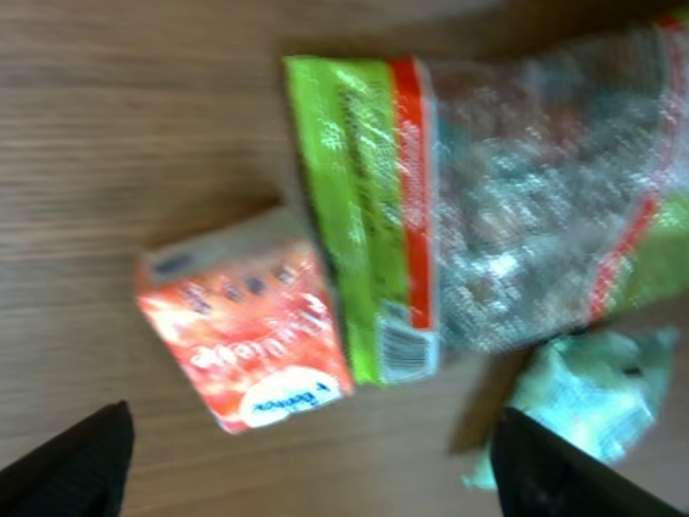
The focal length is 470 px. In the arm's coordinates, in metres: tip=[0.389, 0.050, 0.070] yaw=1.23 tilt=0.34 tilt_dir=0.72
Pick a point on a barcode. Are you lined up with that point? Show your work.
Barcode: pixel (407, 344)
Where the gripper would land: (256, 267)
Error right in the picture ≈ 0.056 m
Error up in the picture ≈ -0.046 m
Picture right, in the arm's axes = (cos(yaw), sin(yaw)) = (cos(1.23), sin(1.23)) = (0.334, 0.942)
Picture up, in the arm's axes = (-sin(yaw), cos(yaw)) = (-0.942, 0.334)
Move = error right × picture right + error up × picture up = 0.056 × (0.334, 0.942) + (-0.046) × (-0.942, 0.334) = (0.062, 0.037) m
Target = tip + move = (0.389, 0.050) + (0.062, 0.037) = (0.451, 0.087) m
Distance to move = √(0.062² + 0.037²) = 0.072 m
Lined up (within 0.02 m)? 0.072 ≥ 0.02, so no
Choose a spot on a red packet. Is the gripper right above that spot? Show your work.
Red packet: pixel (232, 285)
Where the gripper would land: (256, 267)
Error right in the picture ≈ -0.008 m
Error up in the picture ≈ -0.005 m
Picture right, in the arm's axes = (cos(yaw), sin(yaw)) = (cos(1.23), sin(1.23)) = (0.334, 0.942)
Picture up, in the arm's axes = (-sin(yaw), cos(yaw)) = (-0.942, 0.334)
Move = error right × picture right + error up × picture up = -0.008 × (0.334, 0.942) + (-0.005) × (-0.942, 0.334) = (0.002, -0.009) m
Target = tip + move = (0.389, 0.050) + (0.002, -0.009) = (0.391, 0.041) m
Distance to move = √(0.002² + (-0.009)²) = 0.009 m
Lined up (within 0.02 m)? 0.009 < 0.02, so yes
